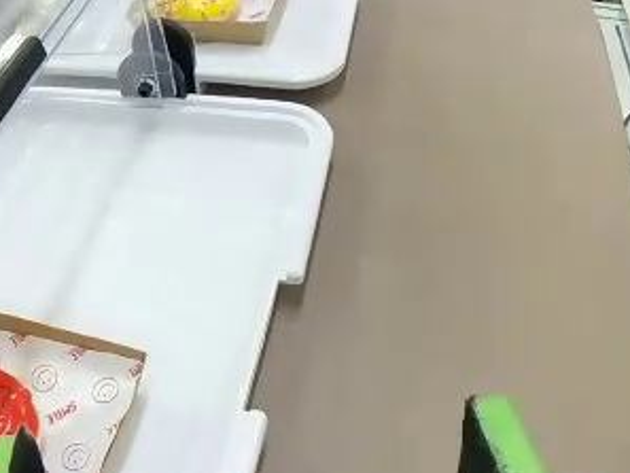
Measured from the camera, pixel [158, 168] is twenty-three inches away.
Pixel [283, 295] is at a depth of twenty inches.
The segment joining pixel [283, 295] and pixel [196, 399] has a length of four inches.
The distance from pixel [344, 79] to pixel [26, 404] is sixteen inches.
